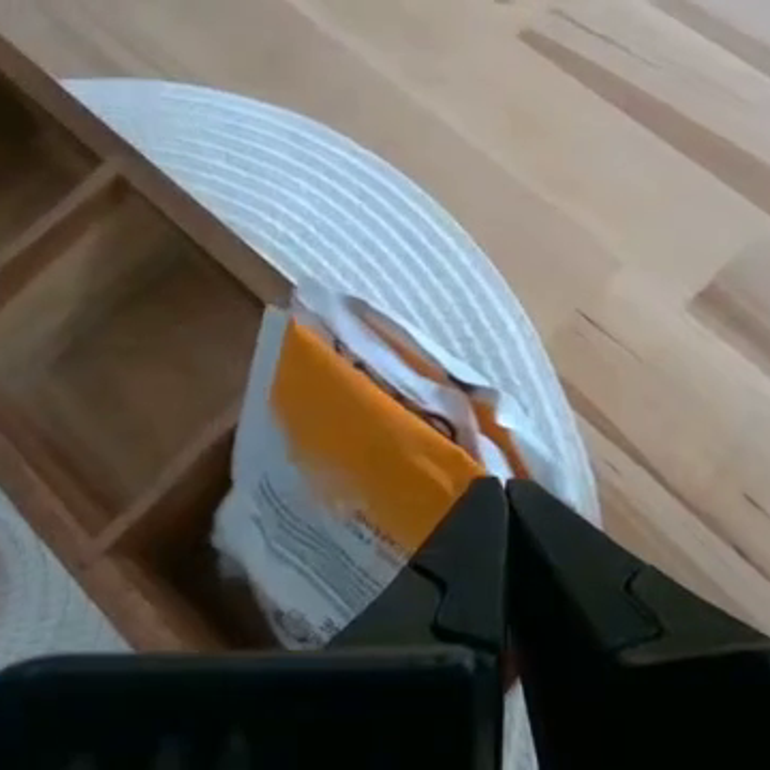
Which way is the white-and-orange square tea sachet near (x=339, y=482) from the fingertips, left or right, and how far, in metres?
0.031 m to the left

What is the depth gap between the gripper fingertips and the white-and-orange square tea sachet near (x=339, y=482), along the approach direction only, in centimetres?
2.0 cm

